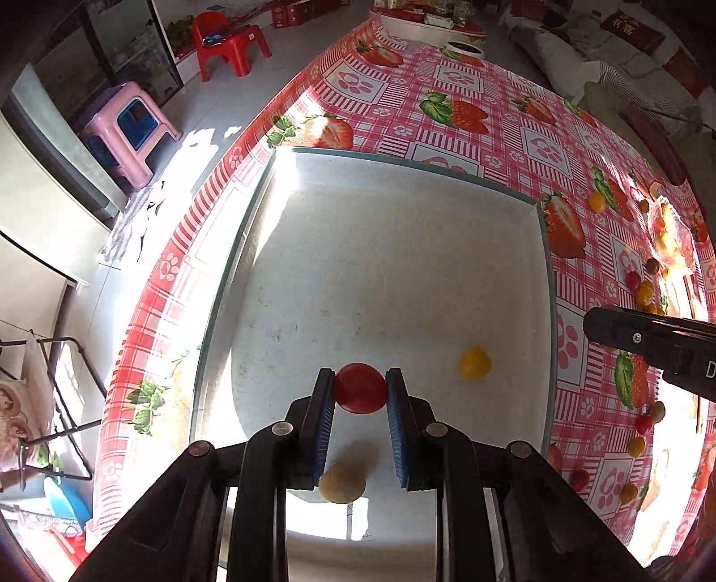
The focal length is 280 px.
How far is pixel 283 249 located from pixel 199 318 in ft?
0.251

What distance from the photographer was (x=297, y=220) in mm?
196

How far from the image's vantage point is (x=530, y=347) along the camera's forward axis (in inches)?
6.87

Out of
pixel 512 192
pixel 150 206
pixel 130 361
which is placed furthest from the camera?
pixel 150 206

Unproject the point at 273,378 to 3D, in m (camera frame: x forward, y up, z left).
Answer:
(0.162, -0.046, 0.055)

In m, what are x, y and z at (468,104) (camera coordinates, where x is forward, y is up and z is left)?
(0.266, 0.259, -0.139)

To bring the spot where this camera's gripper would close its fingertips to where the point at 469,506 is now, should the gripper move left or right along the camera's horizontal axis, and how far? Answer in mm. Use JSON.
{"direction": "right", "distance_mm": 24}

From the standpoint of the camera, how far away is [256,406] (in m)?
0.157

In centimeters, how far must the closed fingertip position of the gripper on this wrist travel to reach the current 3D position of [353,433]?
4.9

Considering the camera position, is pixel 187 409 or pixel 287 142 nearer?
pixel 187 409

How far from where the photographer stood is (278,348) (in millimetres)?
168

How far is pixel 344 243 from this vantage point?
0.628 ft

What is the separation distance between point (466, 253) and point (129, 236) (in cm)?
122.8

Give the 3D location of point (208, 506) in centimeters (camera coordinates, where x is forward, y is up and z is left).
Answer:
(4.7, -5.0, 3.8)

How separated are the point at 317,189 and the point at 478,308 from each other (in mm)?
151

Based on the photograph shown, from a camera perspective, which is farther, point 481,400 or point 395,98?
point 395,98

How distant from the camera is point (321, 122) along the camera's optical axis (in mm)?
230

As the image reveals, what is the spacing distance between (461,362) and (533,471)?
113 mm

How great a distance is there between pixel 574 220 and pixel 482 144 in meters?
0.129

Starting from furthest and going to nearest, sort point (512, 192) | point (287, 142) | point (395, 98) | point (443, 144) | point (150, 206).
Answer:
point (150, 206)
point (395, 98)
point (443, 144)
point (287, 142)
point (512, 192)

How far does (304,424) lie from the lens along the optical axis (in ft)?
0.260

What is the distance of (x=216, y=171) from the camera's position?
152mm

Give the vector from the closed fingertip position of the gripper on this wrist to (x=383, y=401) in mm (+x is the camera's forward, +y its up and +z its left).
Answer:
(-20, -5, -10)

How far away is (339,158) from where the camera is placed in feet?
0.593

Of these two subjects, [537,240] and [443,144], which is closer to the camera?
[537,240]

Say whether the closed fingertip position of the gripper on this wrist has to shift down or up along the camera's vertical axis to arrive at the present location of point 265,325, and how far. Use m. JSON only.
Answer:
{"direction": "up", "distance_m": 0.022}

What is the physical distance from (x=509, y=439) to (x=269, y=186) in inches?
9.64
